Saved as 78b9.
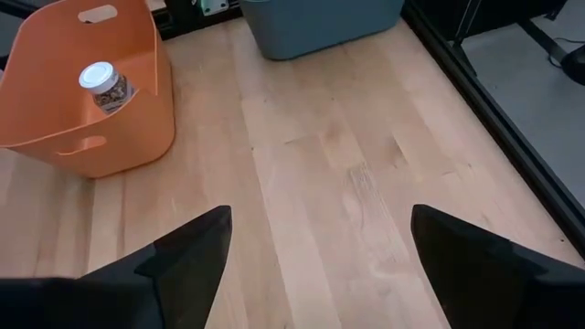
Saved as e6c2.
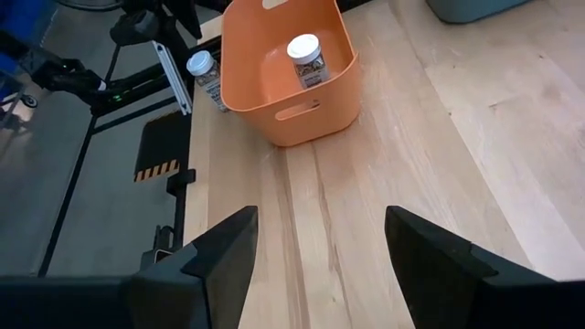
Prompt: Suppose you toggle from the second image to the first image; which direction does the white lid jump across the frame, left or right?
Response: Left.

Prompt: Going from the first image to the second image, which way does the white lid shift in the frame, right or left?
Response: Right.

